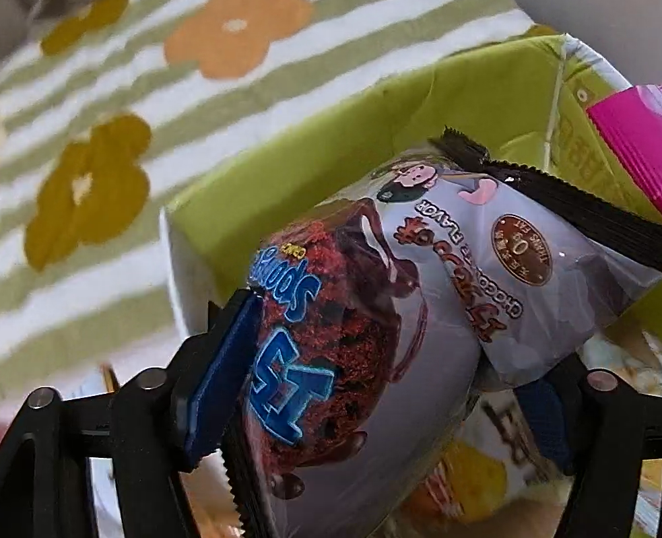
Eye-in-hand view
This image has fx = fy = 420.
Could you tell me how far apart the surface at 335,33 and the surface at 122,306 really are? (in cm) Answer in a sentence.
The distance of the surface at 335,33 from the surface at 122,306 is about 55.8 cm.
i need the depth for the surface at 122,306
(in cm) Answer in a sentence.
The distance between the lens and the surface at 122,306 is 50.6 cm.
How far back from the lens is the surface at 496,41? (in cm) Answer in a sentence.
The estimated depth of the surface at 496,41 from the camera is 57.1 cm.
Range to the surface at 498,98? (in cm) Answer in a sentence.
The z-distance from the camera to the surface at 498,98 is 21.6 cm.
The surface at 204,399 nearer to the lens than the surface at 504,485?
Yes
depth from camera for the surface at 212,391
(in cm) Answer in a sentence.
The camera sees the surface at 212,391 at a depth of 8.2 cm.
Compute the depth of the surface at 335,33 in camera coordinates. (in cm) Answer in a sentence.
The distance between the camera and the surface at 335,33 comes out to 63.4 cm.
